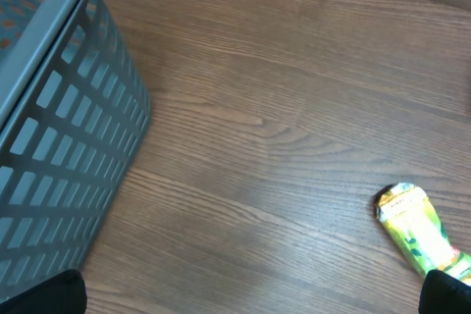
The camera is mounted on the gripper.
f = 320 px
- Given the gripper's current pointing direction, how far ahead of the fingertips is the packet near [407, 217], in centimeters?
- 25.7cm.
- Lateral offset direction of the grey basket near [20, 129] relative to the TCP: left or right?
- Left.
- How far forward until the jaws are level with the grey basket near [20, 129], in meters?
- 0.120m.
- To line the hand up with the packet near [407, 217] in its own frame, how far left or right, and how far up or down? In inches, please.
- 7.8in right, 5.7in down.
